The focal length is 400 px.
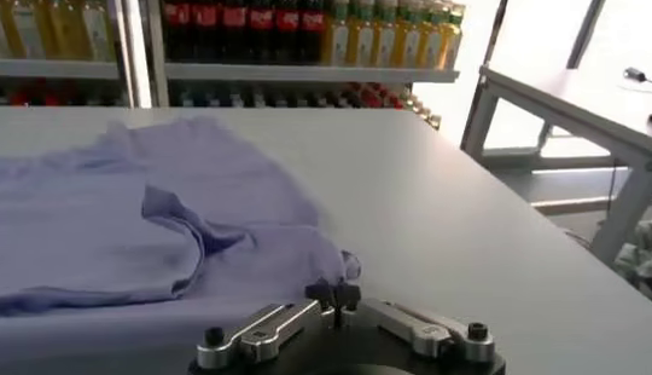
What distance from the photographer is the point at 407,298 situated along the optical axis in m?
0.31

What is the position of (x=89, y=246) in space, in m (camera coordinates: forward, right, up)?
(0.308, -0.185, -0.046)

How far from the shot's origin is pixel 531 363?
270mm

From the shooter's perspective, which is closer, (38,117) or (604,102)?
(38,117)

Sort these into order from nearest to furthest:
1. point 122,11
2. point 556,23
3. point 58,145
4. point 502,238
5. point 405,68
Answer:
point 502,238 < point 58,145 < point 122,11 < point 405,68 < point 556,23

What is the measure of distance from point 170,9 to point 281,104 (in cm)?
42.2

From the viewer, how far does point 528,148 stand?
2423 mm

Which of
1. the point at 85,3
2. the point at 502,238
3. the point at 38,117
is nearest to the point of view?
the point at 502,238

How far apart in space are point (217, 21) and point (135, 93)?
29.1 centimetres

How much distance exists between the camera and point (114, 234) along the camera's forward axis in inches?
12.71

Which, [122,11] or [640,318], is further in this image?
[122,11]

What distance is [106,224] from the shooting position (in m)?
0.33

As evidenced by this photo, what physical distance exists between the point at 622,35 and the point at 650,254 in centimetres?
144.4

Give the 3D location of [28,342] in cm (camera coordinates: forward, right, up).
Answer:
(21.0, -16.2, -8.4)

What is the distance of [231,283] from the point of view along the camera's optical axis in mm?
279

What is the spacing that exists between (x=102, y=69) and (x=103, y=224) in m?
0.82

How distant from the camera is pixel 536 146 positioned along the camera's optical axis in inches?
95.43

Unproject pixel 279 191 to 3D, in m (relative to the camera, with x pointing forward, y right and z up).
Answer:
(0.415, -0.048, -0.005)

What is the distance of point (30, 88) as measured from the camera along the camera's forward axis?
110.3 cm

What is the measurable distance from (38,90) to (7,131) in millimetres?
777

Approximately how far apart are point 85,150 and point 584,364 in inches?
20.01

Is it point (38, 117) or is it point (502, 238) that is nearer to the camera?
point (502, 238)

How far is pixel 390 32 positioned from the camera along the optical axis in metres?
1.17
